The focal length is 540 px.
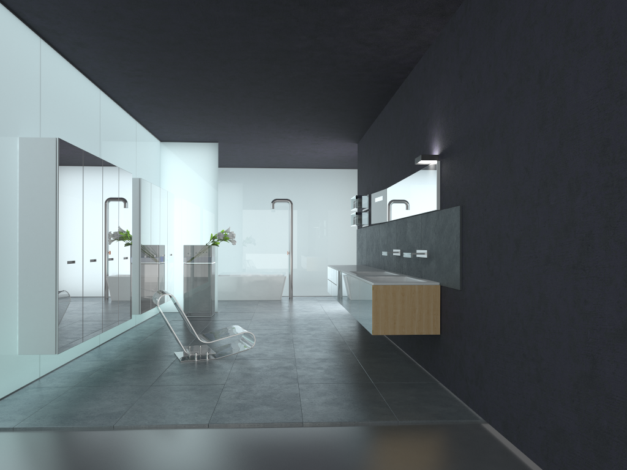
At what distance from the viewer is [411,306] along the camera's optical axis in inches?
228

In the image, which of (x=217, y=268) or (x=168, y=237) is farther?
(x=217, y=268)

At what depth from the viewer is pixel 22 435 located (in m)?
4.25

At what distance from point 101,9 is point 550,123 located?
4.32 meters

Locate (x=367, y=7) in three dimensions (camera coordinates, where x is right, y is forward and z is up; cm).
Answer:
(52, 525, 232)

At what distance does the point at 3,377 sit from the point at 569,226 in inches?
202

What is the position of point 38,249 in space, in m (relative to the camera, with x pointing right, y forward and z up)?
(-2.80, 5.53, -0.03)

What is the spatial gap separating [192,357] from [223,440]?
3.04m

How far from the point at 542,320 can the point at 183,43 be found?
4877mm

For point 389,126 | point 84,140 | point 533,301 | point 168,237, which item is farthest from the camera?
point 168,237

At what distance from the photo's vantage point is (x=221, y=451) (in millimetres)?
3919

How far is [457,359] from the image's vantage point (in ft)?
17.3

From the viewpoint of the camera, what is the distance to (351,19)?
5.54m

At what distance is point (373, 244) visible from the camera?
9.95 metres

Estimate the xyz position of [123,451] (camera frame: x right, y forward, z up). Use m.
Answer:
(-1.37, 3.91, -1.48)

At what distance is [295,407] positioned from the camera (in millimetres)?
4950

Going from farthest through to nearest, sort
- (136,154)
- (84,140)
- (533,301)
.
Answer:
(136,154) → (84,140) → (533,301)

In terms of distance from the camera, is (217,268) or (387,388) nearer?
(387,388)

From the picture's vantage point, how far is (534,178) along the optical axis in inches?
145

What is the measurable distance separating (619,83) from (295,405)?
3.65 metres

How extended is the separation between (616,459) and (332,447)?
1.92 metres

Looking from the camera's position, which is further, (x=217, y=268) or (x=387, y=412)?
(x=217, y=268)

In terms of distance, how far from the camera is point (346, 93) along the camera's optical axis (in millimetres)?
8234
